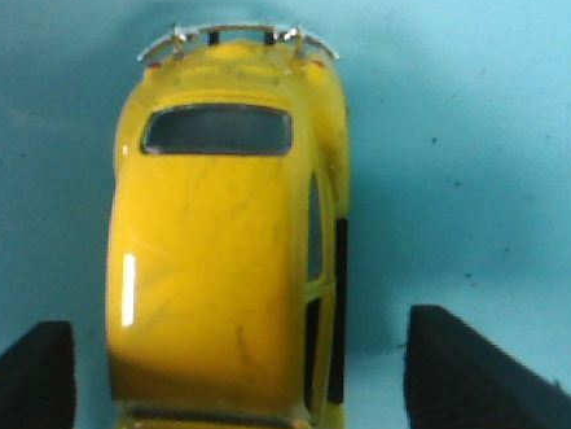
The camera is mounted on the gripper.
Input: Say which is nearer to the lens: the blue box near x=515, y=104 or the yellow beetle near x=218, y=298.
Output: the yellow beetle
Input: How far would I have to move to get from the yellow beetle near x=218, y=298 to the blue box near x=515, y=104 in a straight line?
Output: about 0.085 m
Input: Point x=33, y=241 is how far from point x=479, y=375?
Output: about 0.115 m
